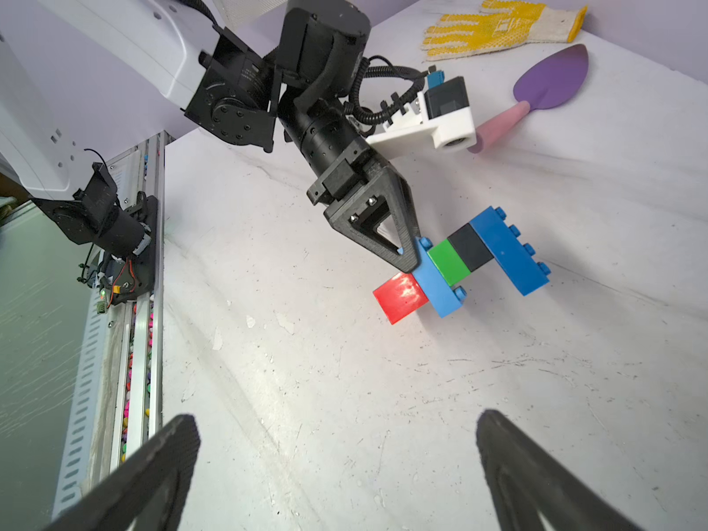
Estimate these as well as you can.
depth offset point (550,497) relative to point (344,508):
-0.19m
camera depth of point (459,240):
0.24m
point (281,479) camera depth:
0.28m
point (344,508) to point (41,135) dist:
0.46m
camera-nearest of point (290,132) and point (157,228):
point (290,132)
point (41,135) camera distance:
0.30m
